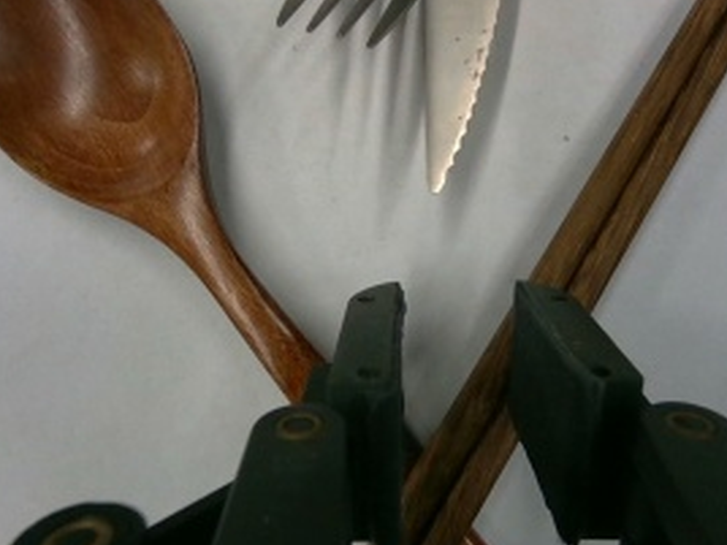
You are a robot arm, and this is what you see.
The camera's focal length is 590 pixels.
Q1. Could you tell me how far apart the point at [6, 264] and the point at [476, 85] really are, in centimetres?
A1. Approximately 10.5 cm.

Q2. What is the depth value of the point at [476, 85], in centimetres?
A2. Approximately 10.7 cm.

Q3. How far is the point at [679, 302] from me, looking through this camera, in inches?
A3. Approximately 4.6 in.

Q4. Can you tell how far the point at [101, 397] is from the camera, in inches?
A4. Approximately 5.1 in.

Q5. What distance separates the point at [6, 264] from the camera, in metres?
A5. Approximately 0.131 m.

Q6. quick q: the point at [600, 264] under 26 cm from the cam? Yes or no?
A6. Yes.

